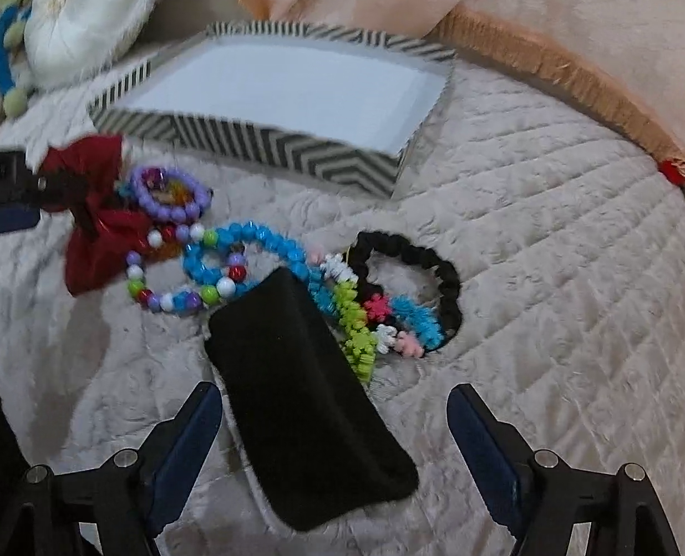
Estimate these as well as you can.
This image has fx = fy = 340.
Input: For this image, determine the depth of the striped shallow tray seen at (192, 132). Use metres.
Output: 0.217 m
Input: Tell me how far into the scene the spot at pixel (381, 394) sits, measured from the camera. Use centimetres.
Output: 14.9 cm
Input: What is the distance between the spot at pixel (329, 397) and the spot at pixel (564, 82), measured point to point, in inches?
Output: 18.0 in
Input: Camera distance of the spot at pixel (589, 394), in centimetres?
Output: 14.7 cm
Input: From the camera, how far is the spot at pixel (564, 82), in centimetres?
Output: 31.5 cm
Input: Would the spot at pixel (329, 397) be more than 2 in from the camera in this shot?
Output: Yes
